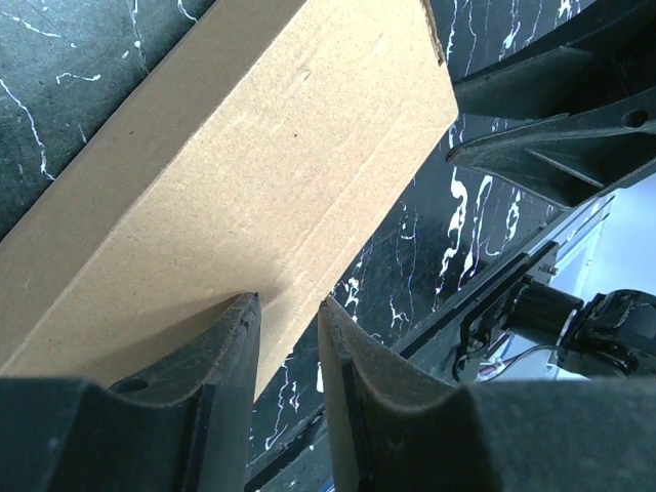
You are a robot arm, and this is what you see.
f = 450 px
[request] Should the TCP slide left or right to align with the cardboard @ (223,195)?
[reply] Left
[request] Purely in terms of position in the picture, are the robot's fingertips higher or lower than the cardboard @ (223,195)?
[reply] Lower
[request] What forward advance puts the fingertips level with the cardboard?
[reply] 0.9 cm
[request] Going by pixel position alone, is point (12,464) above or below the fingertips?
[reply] Below
